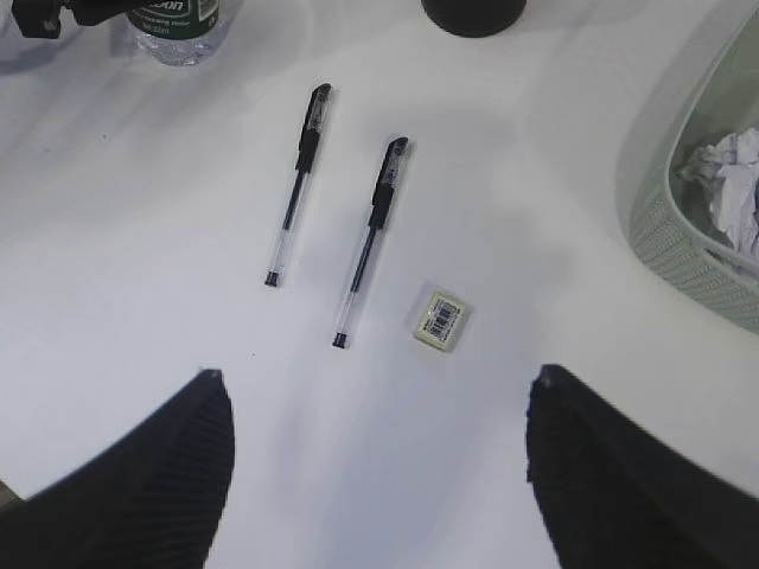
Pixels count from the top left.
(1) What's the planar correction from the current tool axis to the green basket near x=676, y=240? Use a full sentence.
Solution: The gripper should go 15.9 cm to the right and 4.2 cm down.
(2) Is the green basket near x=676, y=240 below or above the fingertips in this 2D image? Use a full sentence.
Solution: The green basket near x=676, y=240 appears above the fingertips in the 2D image.
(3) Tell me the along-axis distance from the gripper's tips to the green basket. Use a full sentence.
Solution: The gripper's remaining advance to be level with the green basket is 17.7 cm.
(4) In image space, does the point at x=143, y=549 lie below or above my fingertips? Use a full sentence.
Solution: The point at x=143, y=549 appears below the fingertips in the camera image.
